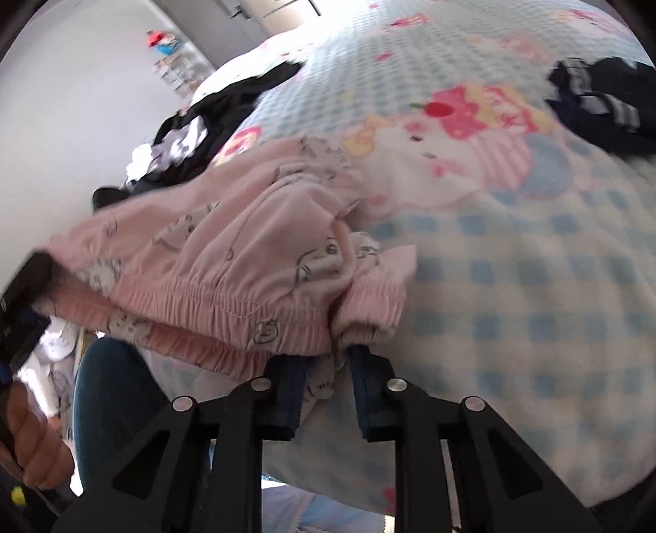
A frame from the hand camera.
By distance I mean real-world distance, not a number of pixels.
distance the point at (314, 482) to the point at (433, 412)	0.119 m
the point at (152, 103) distance from viewpoint	1.699 m
larger camera distance the point at (314, 482) or the point at (225, 235)	The point at (314, 482)
the point at (220, 271) depth (from camera)	0.092 m
the point at (255, 416) camera distance	0.064 m
sensor-to-point at (433, 412) distance	0.063 m
the point at (427, 318) distance from lens	0.120 m
point-to-point distance the point at (225, 235)–the point at (152, 103)	2.796 m
